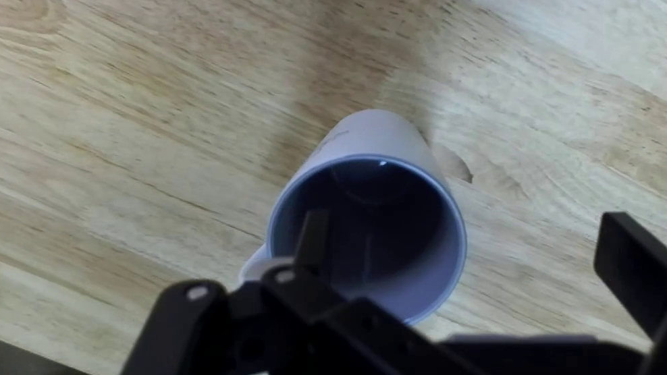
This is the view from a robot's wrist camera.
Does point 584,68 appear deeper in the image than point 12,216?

no

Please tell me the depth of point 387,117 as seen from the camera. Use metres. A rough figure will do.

~0.28 m

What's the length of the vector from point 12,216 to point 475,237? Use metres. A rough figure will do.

~0.33 m

